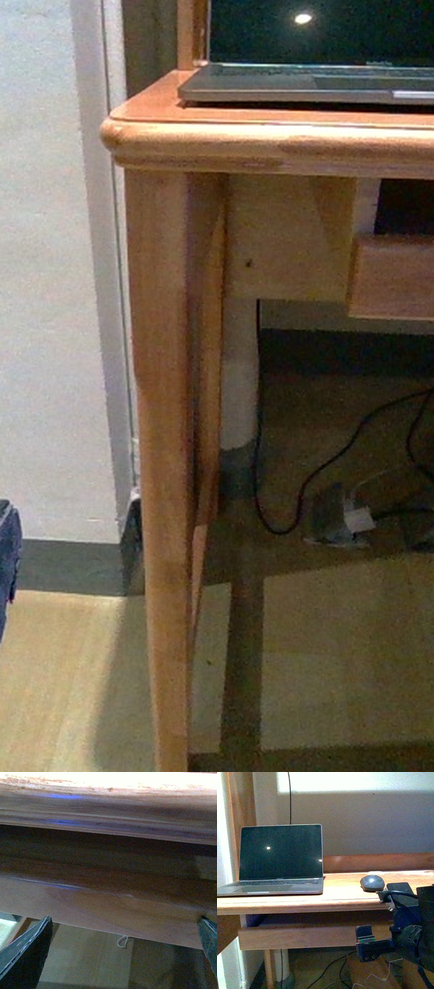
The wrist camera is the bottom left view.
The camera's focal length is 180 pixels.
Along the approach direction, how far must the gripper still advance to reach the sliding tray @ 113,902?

I'd say 1.1 cm.

